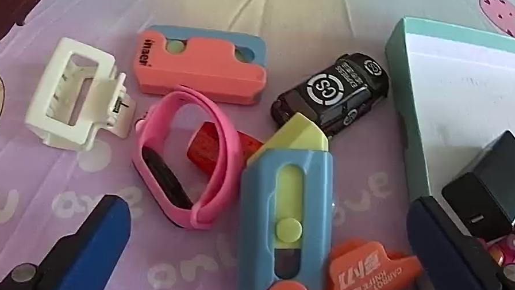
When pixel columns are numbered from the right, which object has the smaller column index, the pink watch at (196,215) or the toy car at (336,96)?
the toy car
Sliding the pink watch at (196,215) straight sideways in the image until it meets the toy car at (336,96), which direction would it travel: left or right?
right
